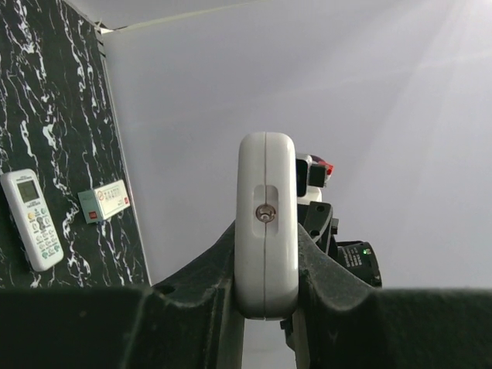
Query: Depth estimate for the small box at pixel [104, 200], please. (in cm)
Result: 58.8 cm.
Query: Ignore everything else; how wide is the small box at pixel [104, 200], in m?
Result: 0.054 m.
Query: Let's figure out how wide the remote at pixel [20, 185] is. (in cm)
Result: 4.1 cm.
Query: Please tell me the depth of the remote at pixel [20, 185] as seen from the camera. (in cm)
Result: 41.8 cm.
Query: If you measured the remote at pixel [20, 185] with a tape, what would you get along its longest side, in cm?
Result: 13.1 cm.
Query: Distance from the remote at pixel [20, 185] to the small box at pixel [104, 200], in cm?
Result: 17.3 cm.
